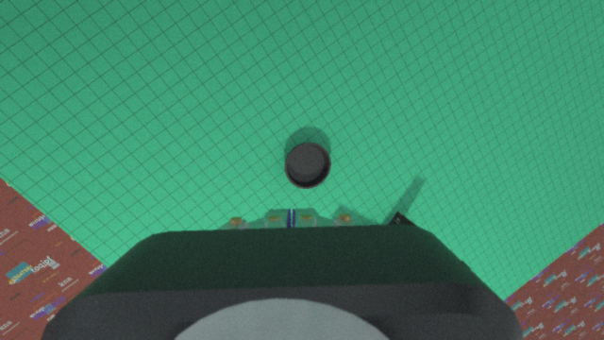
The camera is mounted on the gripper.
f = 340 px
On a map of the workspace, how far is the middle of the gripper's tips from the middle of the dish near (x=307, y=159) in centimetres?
13.1 centimeters.
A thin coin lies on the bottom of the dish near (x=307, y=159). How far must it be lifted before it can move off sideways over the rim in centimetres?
1.3 centimeters.
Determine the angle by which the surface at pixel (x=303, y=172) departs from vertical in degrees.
90°.
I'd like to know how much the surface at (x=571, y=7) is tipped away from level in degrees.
0°.
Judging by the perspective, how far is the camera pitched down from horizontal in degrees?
67°.
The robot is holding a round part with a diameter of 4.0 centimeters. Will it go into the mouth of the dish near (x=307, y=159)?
Yes.
